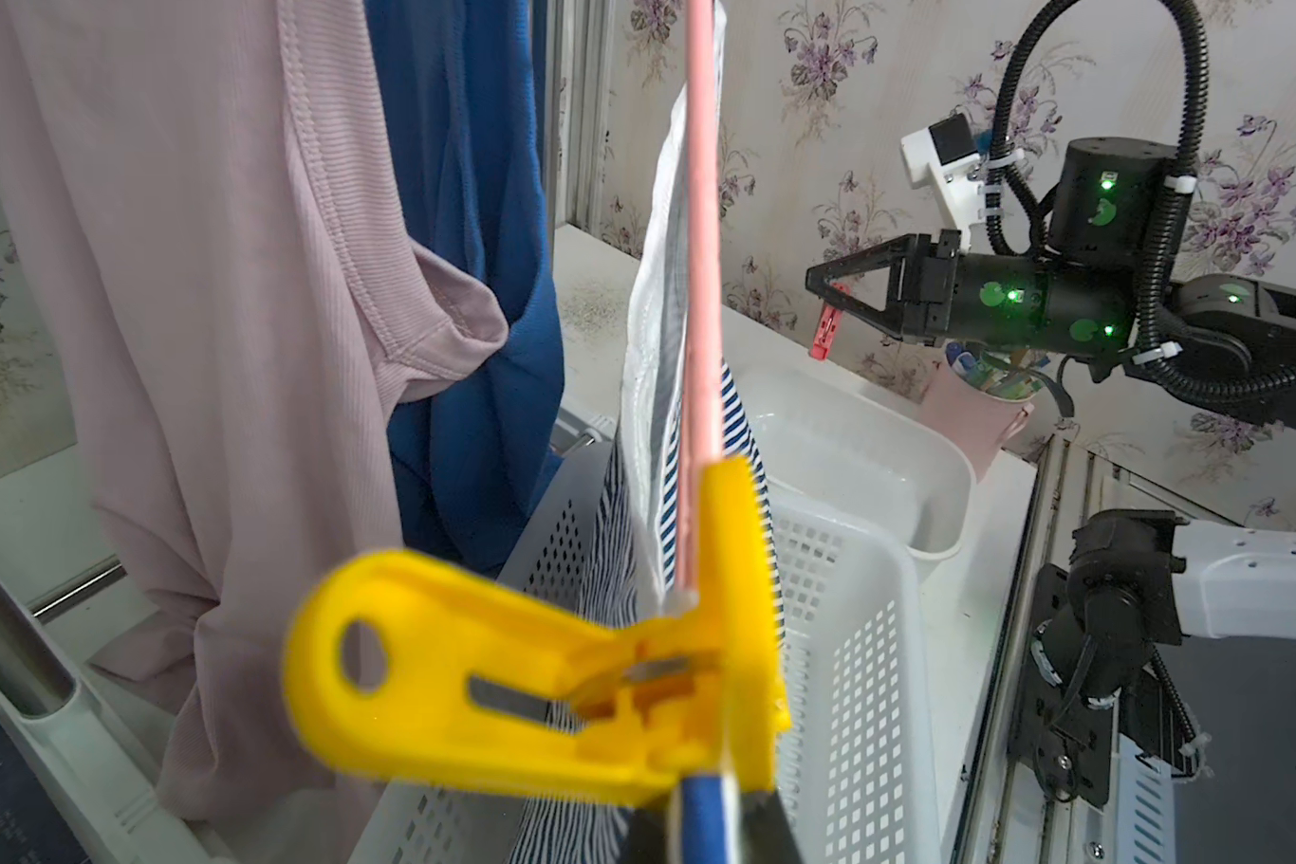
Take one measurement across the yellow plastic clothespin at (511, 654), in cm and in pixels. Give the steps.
Physical size ≈ 4.5 cm
Edges: (284, 683), (775, 621)
Apparent size = sqrt((775 - 284)^2 + (683 - 621)^2) = 495 px
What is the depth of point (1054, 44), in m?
0.631
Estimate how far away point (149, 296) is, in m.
0.276
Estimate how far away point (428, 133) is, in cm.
30.5
